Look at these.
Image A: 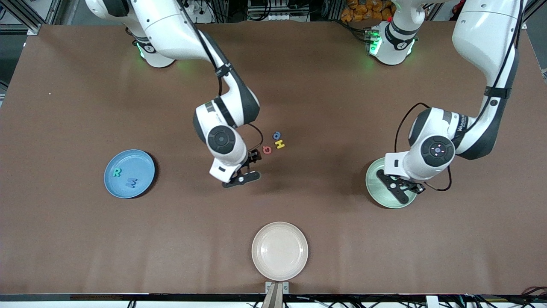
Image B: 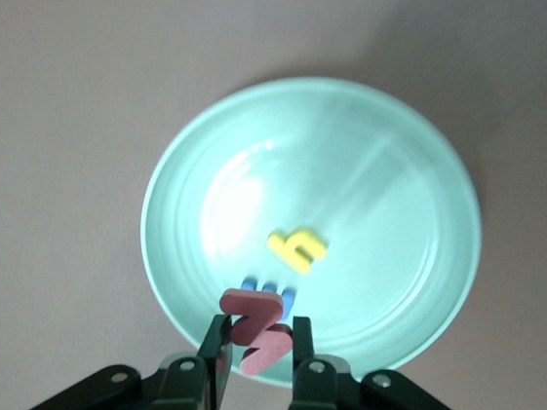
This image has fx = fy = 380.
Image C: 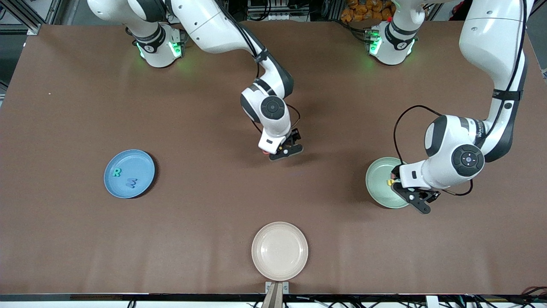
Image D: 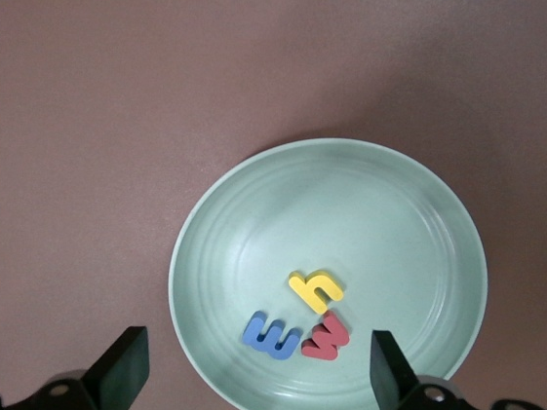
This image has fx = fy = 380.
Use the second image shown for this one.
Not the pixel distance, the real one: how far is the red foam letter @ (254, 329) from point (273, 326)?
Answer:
0.8 cm
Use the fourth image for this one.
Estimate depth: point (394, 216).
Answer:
24.3 cm
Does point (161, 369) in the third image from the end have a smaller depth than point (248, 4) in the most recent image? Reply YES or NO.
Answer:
YES
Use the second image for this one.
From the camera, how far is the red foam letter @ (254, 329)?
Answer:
14.7 cm
